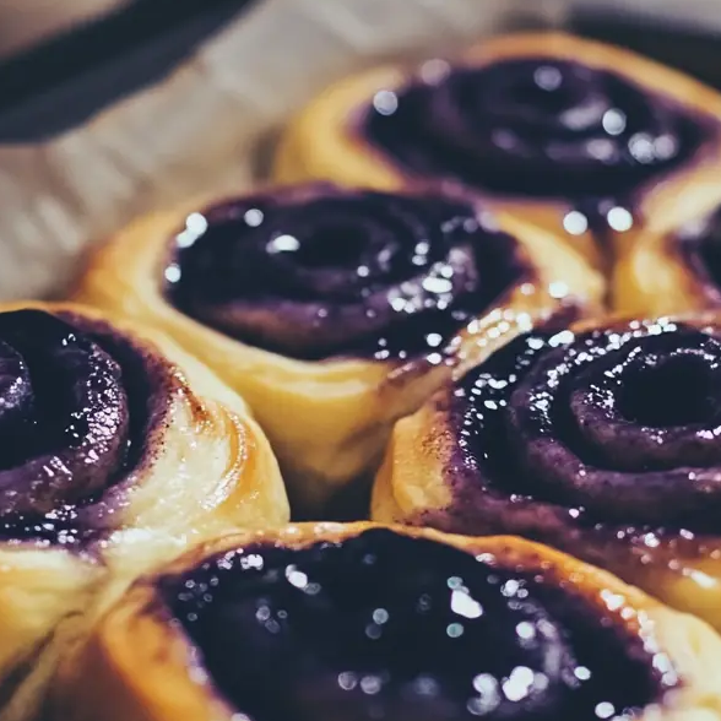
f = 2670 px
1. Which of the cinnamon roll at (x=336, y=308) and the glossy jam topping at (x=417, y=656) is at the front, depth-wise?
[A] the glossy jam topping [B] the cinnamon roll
A
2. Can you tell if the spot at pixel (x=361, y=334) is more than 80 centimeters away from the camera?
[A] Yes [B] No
B
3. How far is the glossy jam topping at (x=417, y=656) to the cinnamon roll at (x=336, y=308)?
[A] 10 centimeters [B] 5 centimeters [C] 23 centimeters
A
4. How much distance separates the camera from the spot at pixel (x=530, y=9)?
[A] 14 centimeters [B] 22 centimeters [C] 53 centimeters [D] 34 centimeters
C
